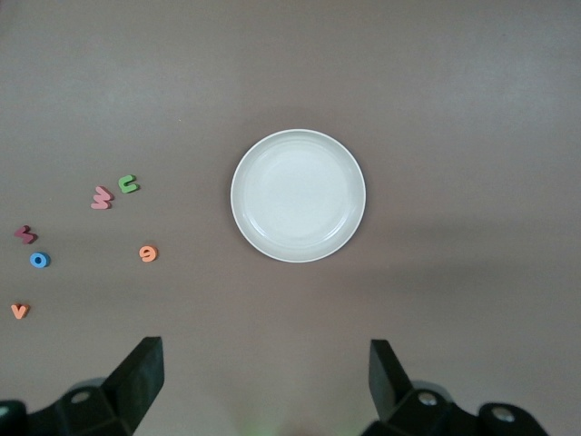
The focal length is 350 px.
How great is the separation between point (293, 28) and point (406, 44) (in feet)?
0.53

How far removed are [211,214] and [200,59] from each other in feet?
0.74

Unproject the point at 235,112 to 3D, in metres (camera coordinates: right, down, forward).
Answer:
(-0.084, -0.158, 0.516)

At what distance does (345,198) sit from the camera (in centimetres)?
53.3

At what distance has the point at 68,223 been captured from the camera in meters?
0.55

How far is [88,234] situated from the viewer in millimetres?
552

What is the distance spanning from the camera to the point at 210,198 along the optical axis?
542mm

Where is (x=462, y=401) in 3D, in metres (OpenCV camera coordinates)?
(0.299, 0.322, 0.613)

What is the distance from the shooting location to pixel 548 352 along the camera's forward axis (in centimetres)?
59.2

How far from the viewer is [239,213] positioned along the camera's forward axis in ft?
1.73

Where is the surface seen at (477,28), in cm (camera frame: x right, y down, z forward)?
(26.2, -27.1, 49.4)

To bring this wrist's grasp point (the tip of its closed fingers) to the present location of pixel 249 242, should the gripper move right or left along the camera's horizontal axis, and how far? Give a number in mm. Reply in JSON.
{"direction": "left", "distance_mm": 58}

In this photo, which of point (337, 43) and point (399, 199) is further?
point (399, 199)

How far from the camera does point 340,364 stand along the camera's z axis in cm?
59.9

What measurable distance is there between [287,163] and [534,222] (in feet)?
1.31

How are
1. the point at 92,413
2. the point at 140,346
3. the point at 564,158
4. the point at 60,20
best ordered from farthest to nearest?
the point at 564,158
the point at 60,20
the point at 140,346
the point at 92,413

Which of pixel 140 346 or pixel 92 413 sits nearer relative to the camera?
pixel 92 413

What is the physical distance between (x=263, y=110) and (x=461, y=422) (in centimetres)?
47.8

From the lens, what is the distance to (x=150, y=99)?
51.1 cm

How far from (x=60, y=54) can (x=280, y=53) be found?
315mm

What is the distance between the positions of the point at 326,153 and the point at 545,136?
1.090ft

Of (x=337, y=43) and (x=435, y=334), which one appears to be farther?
(x=435, y=334)

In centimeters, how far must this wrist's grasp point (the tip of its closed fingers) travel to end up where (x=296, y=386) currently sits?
50.1

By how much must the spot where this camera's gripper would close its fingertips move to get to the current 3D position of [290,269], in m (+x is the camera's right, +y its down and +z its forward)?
(0.006, 0.020, 0.402)

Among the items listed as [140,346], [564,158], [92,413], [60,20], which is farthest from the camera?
[564,158]

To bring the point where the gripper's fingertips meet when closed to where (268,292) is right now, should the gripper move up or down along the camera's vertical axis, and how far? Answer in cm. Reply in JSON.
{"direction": "down", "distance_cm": 6.0}

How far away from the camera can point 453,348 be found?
0.59 m
